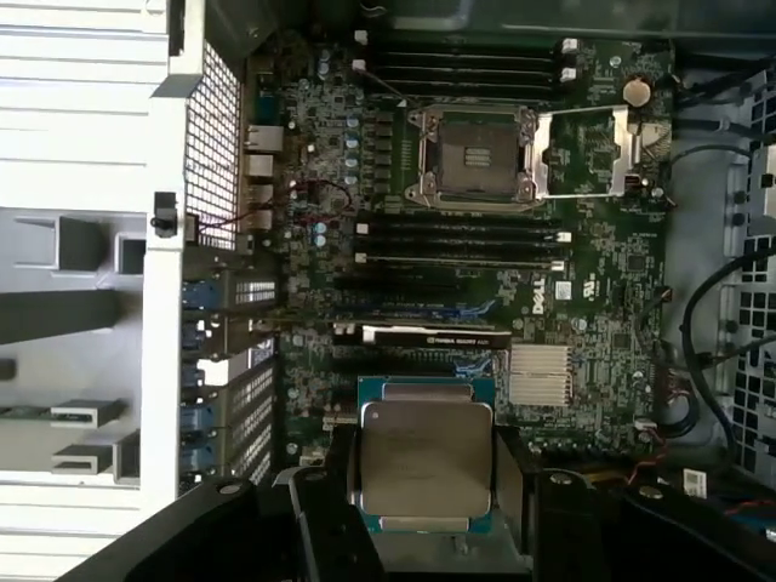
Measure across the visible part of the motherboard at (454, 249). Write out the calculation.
True span ≈ 29.0 cm
Opposite edges: (273, 251), (662, 248)
Span in pixels = √((662 − 273)² + (251 − 248)²) = 389 px
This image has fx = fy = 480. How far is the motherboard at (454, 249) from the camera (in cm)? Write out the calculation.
Depth = focal length × true span / span in pixels = 480 × 29.0 / 389 = 35.8 cm
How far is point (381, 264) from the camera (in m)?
0.352
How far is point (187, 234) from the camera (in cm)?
21.5
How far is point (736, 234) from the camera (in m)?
0.366
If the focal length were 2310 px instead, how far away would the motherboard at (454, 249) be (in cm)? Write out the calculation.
Depth = focal length × true span / span in pixels = 2310 × 29.0 / 389 = 172.2 cm
